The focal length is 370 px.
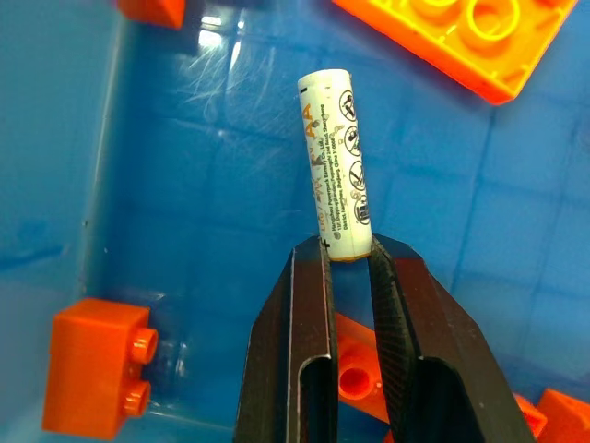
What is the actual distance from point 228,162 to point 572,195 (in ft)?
0.345

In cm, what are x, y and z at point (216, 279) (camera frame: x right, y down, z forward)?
(-2.2, 1.7, 10.9)

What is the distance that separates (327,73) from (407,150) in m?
0.035

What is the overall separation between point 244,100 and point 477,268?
0.087 meters

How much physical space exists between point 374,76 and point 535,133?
0.051m

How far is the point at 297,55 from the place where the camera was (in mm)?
104

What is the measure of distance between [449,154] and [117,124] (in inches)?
3.82

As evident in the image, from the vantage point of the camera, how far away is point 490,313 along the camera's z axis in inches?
4.44

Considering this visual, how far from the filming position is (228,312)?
0.361 feet

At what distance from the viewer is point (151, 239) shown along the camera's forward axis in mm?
107

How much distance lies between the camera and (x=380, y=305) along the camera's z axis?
8.3cm

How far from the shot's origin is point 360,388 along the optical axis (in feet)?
0.310

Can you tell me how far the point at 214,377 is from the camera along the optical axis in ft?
0.366

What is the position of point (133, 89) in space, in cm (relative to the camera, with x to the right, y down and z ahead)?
(-4.4, -3.7, 10.2)

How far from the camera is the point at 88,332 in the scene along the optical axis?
0.091m

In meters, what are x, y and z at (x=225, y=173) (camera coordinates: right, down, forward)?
(-0.019, -0.014, 0.106)

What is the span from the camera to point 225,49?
10.3cm
